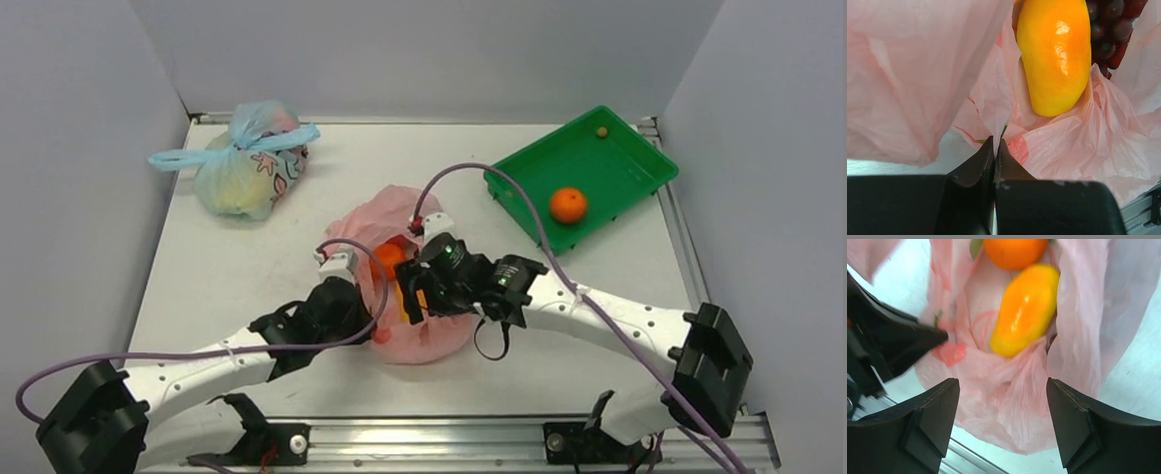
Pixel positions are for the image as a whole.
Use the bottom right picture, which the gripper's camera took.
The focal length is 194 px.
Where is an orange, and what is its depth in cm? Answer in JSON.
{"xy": [1013, 251], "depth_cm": 20.3}
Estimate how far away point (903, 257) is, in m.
0.28
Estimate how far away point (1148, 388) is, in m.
0.25
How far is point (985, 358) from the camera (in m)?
0.24
